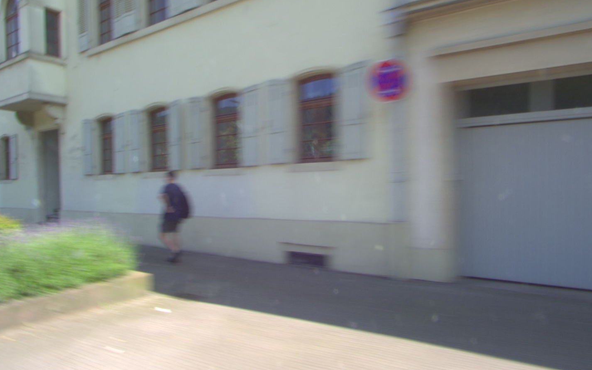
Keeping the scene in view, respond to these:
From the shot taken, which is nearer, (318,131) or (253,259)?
(318,131)

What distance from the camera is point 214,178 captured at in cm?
836

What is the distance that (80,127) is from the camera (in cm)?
1136

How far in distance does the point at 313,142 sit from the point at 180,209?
2786mm

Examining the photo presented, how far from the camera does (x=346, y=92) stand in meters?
6.58

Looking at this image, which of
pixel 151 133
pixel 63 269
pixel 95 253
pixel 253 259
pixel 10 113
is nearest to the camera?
pixel 63 269

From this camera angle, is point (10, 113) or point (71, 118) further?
point (10, 113)

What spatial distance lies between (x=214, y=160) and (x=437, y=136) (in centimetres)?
463

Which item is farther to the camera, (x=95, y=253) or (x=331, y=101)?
(x=331, y=101)

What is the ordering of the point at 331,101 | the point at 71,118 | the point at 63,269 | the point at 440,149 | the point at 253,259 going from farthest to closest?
the point at 71,118 → the point at 253,259 → the point at 331,101 → the point at 440,149 → the point at 63,269

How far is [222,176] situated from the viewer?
8.22 m

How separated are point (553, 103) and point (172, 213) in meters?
6.15

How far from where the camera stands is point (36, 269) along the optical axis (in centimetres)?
438

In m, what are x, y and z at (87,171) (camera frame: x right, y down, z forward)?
(-5.75, -0.37, 11.06)

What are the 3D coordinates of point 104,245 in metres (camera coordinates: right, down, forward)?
(-2.50, 0.76, 5.25)

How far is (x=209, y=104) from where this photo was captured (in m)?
8.52

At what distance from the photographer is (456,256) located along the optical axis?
5920mm

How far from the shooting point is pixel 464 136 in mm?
6022

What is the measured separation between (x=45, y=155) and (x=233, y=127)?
8332 mm

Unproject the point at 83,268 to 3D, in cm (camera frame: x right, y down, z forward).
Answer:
(-258, 97, 485)

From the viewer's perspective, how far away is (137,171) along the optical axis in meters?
9.82

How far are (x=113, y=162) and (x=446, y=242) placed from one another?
8.72 meters

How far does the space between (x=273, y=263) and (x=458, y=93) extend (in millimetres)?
4038
